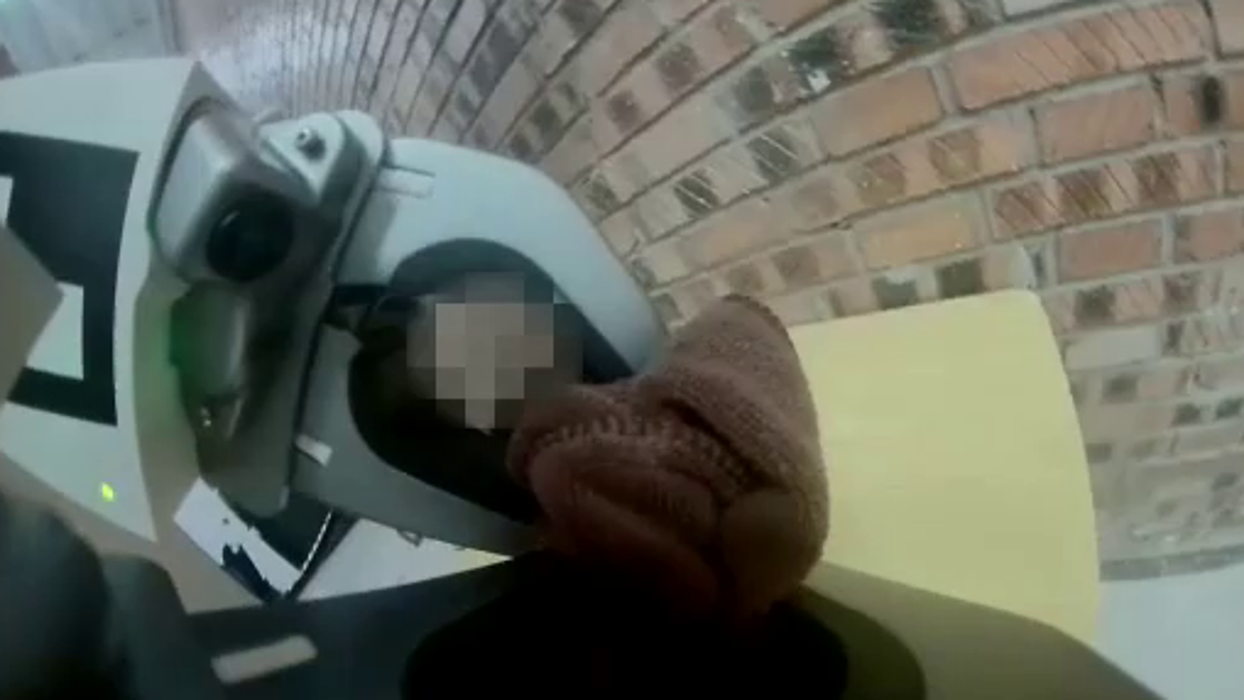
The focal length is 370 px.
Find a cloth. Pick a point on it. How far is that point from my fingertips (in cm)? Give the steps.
Where the fingertips would meet: pixel (650, 533), depth ≈ 10.7 cm
Cloth: pixel (684, 446), depth ≈ 7.6 cm
Forward = object depth - fingertip depth = 7.6 - 10.7 = -3.1 cm
Right of the fingertips ≈ 0.9 cm
Down from the fingertips ≈ -3.5 cm
Distance = sqrt(forward^2 + right^2 + down^2) = sqrt((-3.1)^2 + 0.9^2 + (-3.5)^2) = 4.8 cm
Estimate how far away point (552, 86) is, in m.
0.378
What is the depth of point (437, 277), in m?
0.079
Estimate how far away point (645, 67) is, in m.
0.320
